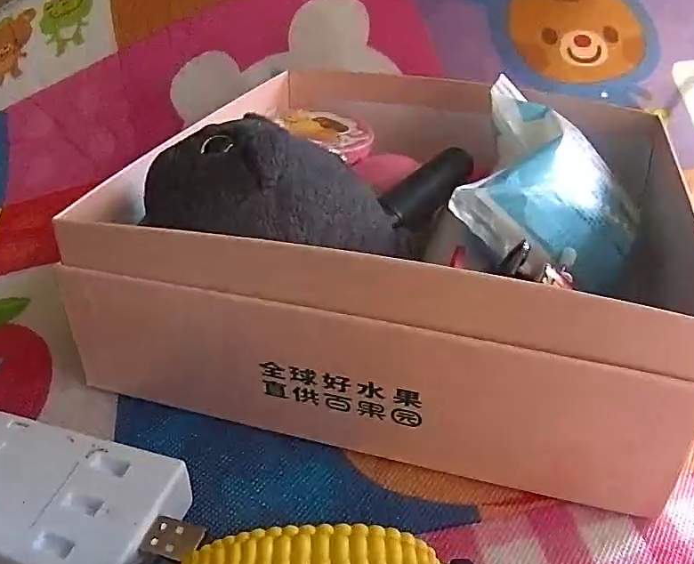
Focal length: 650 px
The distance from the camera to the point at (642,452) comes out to 16.3 centimeters.
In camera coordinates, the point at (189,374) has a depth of 20.5 centimeters.
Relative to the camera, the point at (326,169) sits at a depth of 20.8 centimeters.
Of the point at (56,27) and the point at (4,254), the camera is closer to the point at (4,254).
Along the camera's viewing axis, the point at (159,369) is 20.8 centimeters out.
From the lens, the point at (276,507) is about 18.2 centimeters away.
